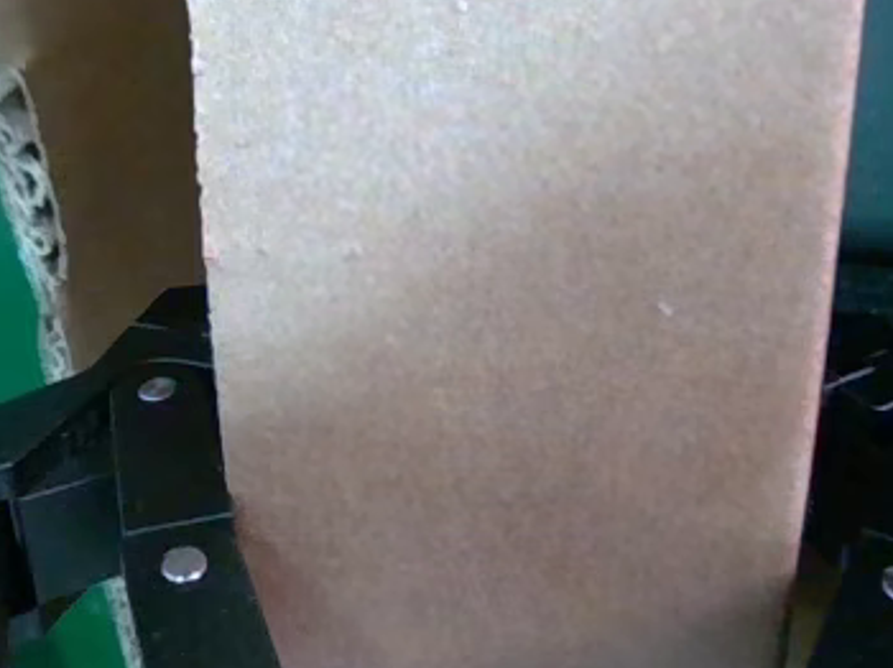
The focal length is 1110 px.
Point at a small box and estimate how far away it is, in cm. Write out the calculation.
Pixel: (529, 80)
Opposite edges: (200, 167), (845, 167)
Apparent size = 845 - 200 = 645 px
True size ≈ 5.8 cm
Distance = focal length * true size / apparent size = 1110 * 5.8 / 645 = 10.0 cm
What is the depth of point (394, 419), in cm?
11.0
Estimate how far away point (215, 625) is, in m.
0.092
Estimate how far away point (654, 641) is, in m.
0.116
